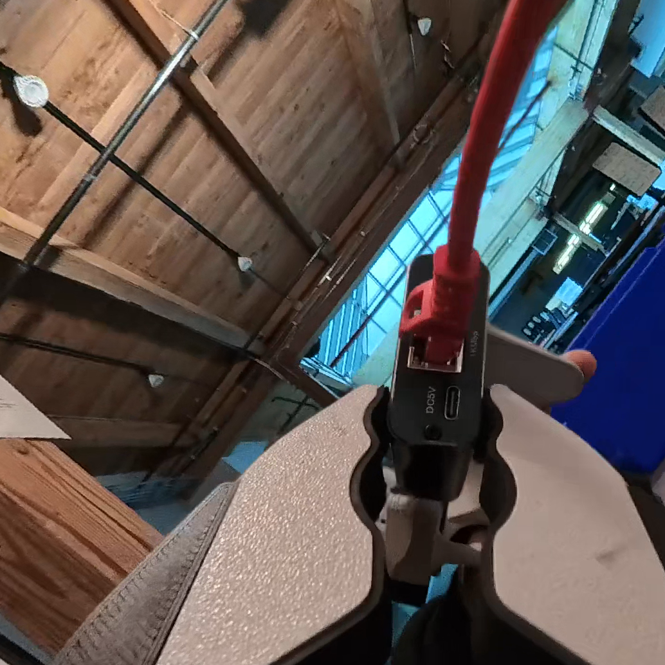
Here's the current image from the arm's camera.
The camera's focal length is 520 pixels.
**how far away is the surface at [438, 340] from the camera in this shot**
11.0 centimeters

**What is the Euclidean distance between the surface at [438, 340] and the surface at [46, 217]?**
371.2 centimeters

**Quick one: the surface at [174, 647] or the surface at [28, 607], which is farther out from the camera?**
the surface at [28, 607]

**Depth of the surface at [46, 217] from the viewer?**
344.2 centimeters

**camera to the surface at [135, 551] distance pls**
87.5 centimeters

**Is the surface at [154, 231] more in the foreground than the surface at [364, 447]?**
no

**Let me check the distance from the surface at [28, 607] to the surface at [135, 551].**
15.7 centimeters

